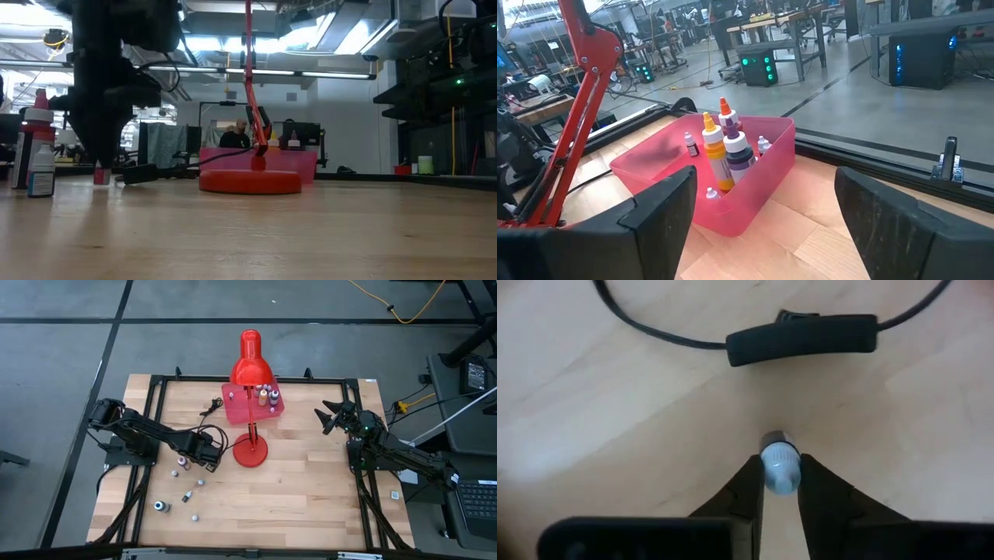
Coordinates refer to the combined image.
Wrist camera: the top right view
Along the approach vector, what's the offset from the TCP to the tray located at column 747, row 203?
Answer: 16.4 centimetres forward.
